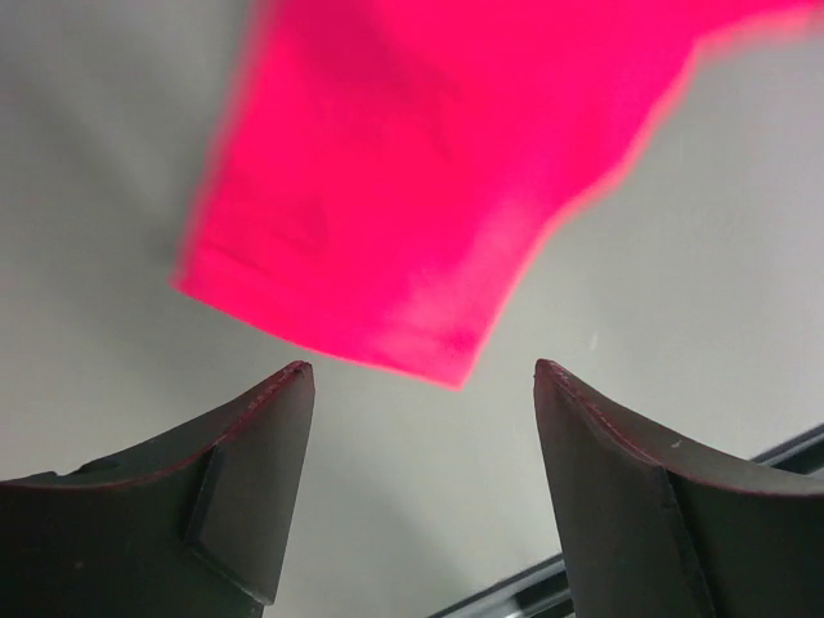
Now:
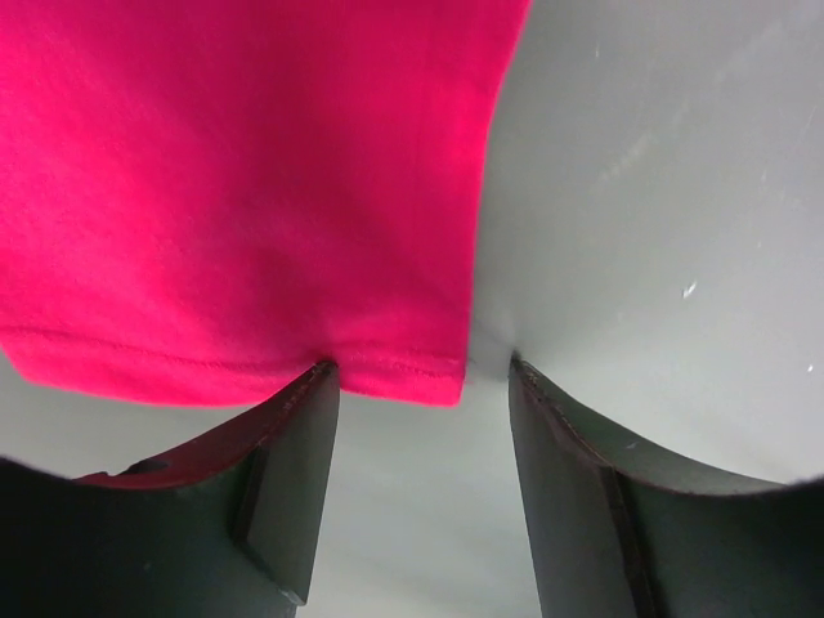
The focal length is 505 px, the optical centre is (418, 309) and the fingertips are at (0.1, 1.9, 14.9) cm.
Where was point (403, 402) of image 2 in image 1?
[422, 379]
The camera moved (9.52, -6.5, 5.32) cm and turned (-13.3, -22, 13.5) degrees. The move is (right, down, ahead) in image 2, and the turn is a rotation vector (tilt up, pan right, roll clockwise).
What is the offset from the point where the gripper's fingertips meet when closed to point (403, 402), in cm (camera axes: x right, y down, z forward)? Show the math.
Match in image 1: (422, 379)
Lens distortion: small
Without the rotation = (422, 379) rotated by (13.3, 22, -13.5) degrees = (629, 234)
Shift in x = 629 - 403 = 226 px
Pixels from centre = 629 - 418 = 211 px
Depth = (focal length * move right - pixels from centre * move ahead) / shift = (505 * 9.52 - 211 * 5.32) / 226 = (4807.6 - 1122.52) / 226 = 3685.08 / 226 = 16.3 cm
Right of the camera = (x - centre x) * depth / focal length = (403 - 418) * 16.3 / 505 = -0.5 cm
Down from the camera = (y - centre y) * depth / focal length = (402 - 309) * 16.3 / 505 = 3.0 cm
Offset = (right, down, depth) - fingertips = (-0.5, 3.0, 16.3) - (0.1, 1.9, 14.9) = (-0.6, 1.1, 1.4) cm
Is that point where the fingertips would close? maybe
